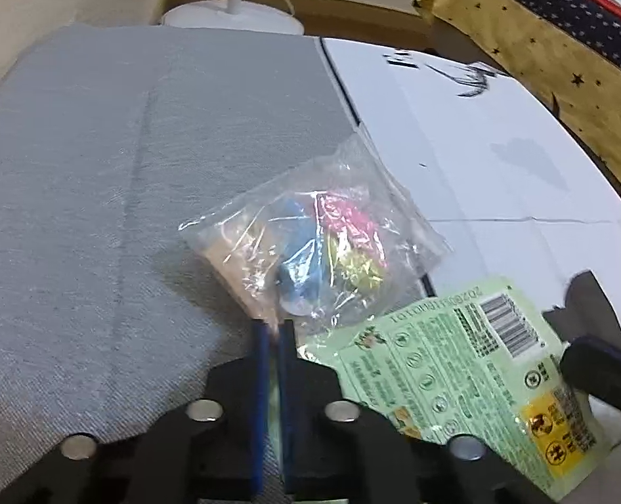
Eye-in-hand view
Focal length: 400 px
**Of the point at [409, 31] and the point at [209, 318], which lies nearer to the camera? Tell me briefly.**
The point at [209, 318].

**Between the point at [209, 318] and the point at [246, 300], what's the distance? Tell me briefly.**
Roughly 1.5 centimetres in a straight line.

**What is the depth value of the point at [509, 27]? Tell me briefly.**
63.9 centimetres or so.

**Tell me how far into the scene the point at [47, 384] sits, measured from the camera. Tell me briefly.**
Close to 10.3 centimetres.

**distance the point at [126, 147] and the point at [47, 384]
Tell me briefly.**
I'd say 11.9 centimetres.

